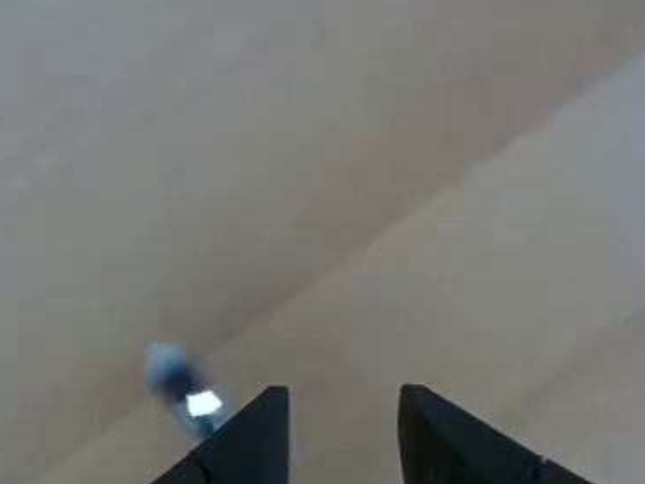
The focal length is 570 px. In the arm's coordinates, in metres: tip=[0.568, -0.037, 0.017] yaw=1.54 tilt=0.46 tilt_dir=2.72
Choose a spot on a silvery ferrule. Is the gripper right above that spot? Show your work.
Silvery ferrule: pixel (205, 404)
Where the gripper would land: (314, 406)
Error right in the image ≈ -0.023 m
Error up in the image ≈ 0.001 m
Image right, in the arm's axes = (cos(yaw), sin(yaw)) = (cos(1.54), sin(1.54)) = (0.031, 1.000)
Image up, in the arm's axes = (-sin(yaw), cos(yaw)) = (-1.000, 0.031)
Move = error right × image right + error up × image up = -0.023 × (0.031, 1.000) + 0.001 × (-1.000, 0.031) = (-0.002, -0.023) m
Target = tip + move = (0.568, -0.037) + (-0.002, -0.023) = (0.566, -0.060) m
Distance to move = √((-0.002)² + (-0.023)²) = 0.023 m
Lined up (within 0.02 m)? 0.023 ≥ 0.02, so no
